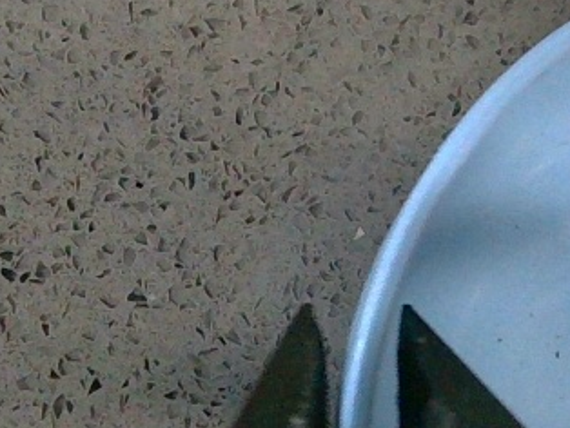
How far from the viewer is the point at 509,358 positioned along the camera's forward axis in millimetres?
129

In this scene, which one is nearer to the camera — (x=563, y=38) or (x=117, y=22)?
(x=563, y=38)

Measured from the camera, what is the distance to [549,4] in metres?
0.15

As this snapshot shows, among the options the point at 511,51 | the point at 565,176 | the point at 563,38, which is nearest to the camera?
the point at 563,38

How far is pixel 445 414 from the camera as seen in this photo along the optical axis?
0.254ft

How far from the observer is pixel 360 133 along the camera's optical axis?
5.51 inches

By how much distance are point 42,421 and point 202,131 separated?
5.8 cm

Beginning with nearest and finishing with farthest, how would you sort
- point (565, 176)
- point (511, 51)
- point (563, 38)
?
point (563, 38) → point (565, 176) → point (511, 51)

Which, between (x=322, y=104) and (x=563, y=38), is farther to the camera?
(x=322, y=104)

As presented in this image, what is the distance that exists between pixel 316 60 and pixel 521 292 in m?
0.06

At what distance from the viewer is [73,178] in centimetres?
13.0

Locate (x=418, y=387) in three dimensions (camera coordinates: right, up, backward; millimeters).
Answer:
(15, -20, -83)

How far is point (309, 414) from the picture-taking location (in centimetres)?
7.7

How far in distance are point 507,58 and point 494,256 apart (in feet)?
0.15

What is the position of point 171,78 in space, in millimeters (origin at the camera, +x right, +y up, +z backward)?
(-21, 25, -135)

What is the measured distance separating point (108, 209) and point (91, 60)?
28 millimetres

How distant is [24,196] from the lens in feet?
0.42

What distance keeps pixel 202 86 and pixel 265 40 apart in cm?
1.5

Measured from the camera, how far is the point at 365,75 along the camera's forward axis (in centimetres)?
14.1

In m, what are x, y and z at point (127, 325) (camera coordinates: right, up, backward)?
(-0.028, -0.020, -0.130)

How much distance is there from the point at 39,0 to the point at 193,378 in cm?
7.5

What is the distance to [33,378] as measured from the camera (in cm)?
12.6
